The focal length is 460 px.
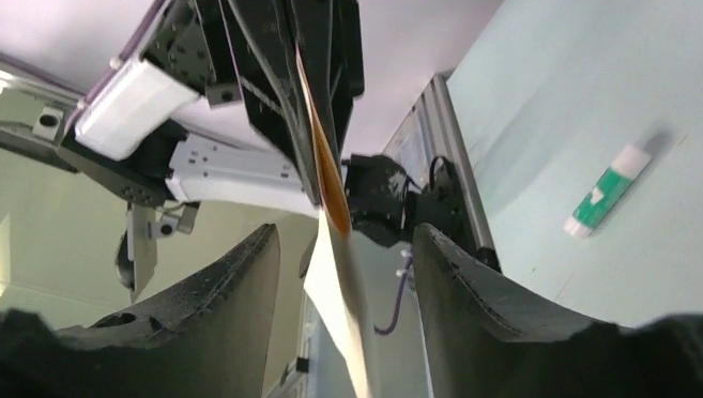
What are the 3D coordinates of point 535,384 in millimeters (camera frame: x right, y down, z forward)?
(22, 22, 55)

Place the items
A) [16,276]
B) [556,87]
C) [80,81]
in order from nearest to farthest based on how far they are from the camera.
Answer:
[556,87] < [80,81] < [16,276]

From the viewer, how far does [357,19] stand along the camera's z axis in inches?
8.59

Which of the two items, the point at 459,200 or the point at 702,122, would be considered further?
the point at 459,200

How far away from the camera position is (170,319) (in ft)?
0.238

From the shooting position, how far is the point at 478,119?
0.595 m

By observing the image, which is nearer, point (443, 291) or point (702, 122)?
point (443, 291)

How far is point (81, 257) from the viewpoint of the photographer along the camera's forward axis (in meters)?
1.372

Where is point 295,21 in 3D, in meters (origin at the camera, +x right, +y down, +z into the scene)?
(-0.021, -0.068, 0.173)

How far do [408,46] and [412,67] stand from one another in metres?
0.040

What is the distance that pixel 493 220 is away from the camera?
0.500 meters

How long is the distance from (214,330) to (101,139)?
1.410ft

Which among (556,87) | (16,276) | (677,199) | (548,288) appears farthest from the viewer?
(16,276)

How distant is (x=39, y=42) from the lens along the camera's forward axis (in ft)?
2.351

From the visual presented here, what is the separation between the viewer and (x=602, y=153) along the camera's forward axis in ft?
1.272

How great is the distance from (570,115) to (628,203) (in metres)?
0.121

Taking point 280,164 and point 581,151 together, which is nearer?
point 581,151

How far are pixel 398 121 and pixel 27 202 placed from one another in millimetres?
1048

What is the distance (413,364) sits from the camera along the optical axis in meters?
0.554

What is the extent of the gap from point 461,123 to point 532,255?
25.7 cm

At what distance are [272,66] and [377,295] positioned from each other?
573 mm

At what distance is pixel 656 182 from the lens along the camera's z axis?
0.332m

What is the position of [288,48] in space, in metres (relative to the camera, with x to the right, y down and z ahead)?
(-0.024, -0.058, 0.174)
